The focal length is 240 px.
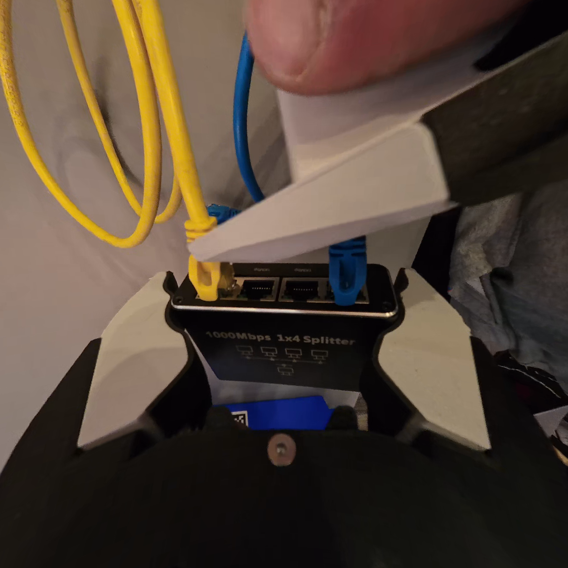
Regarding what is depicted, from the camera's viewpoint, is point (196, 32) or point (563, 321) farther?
point (563, 321)

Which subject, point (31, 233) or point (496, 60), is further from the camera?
point (31, 233)

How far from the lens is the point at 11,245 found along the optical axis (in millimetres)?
194

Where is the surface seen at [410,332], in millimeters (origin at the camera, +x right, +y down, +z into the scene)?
(43, 17, 81)

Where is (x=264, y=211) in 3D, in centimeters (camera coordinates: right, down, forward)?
(-0.4, -1.6, 5.3)

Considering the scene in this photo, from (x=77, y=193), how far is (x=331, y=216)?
228 mm

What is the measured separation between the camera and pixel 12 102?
12.3 centimetres

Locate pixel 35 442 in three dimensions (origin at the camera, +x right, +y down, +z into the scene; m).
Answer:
(-0.056, 0.036, 0.054)

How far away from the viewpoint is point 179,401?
6.6 cm

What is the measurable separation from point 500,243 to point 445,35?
0.29 meters

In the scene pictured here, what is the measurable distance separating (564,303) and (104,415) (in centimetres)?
31.9

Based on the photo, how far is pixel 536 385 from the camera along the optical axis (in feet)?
2.10

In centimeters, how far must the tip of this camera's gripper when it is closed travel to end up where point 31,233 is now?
21.3

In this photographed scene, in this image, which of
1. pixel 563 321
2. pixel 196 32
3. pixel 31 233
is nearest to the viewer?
pixel 196 32

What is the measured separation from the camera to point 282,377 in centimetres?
11.5

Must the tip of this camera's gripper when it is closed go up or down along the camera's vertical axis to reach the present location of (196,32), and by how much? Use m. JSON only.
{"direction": "up", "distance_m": 0.157}

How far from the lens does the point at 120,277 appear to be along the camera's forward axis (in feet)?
0.73

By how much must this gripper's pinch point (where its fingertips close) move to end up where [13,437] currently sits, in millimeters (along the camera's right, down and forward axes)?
(-322, 193, 141)

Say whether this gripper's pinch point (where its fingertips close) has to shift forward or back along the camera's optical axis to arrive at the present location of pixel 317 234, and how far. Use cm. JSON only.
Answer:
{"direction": "back", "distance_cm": 9.1}

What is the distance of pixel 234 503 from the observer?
0.138 feet

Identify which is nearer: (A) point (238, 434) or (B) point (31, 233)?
(A) point (238, 434)

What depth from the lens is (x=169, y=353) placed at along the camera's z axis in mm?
74

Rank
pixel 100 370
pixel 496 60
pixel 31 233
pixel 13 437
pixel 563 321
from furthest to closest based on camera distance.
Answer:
pixel 13 437 > pixel 563 321 > pixel 31 233 > pixel 100 370 > pixel 496 60

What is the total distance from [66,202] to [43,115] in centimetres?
7.1

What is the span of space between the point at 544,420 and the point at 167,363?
1.816 ft

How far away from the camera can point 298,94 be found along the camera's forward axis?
0.144 feet

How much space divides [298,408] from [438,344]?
295 mm
